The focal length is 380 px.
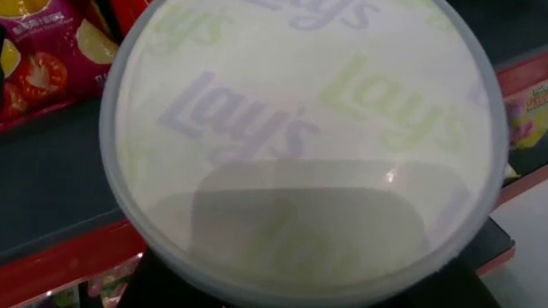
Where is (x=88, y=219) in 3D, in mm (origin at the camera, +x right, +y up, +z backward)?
(-151, -53, -298)

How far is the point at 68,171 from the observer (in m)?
0.335

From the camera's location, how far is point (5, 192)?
0.320 m

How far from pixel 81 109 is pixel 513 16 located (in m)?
0.539

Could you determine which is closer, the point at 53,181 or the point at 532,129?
the point at 53,181

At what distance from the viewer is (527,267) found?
48.71 inches

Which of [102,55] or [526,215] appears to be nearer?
[102,55]

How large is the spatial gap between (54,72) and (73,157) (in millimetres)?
90

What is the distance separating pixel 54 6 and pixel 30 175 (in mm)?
166

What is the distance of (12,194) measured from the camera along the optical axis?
12.55 inches

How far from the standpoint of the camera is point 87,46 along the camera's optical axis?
0.370 m

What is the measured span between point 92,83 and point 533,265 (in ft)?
4.636

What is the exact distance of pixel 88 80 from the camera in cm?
38.1

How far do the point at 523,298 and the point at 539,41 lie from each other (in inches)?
41.13

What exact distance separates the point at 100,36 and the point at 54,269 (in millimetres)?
234

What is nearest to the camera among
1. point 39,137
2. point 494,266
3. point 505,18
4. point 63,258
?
point 63,258

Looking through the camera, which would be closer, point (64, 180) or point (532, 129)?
point (64, 180)

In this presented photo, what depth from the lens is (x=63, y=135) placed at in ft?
1.204

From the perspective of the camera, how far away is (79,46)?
0.366m

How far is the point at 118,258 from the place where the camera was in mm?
307

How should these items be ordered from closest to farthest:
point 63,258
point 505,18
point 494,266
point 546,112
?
point 63,258 < point 505,18 < point 546,112 < point 494,266

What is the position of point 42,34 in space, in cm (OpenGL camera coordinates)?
(-22.4, 11.6, -34.9)

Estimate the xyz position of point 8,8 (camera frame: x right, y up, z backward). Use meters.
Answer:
(-0.249, 0.137, -0.336)
